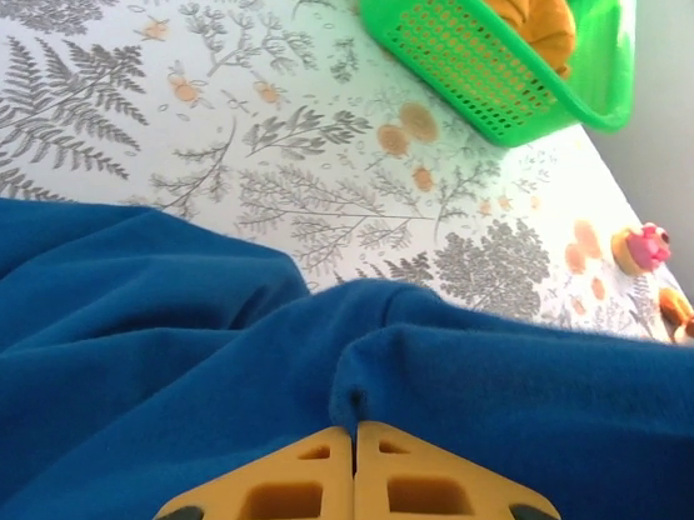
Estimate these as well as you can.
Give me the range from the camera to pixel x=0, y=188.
Maybe 9.0 in.

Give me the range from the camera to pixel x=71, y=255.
Maybe 8.0 in.

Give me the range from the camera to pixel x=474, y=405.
Maybe 3.6 in.

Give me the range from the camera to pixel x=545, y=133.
Maybe 16.8 in.

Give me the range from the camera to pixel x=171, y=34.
Maybe 12.2 in.

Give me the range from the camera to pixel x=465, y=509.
Maybe 2.6 in.

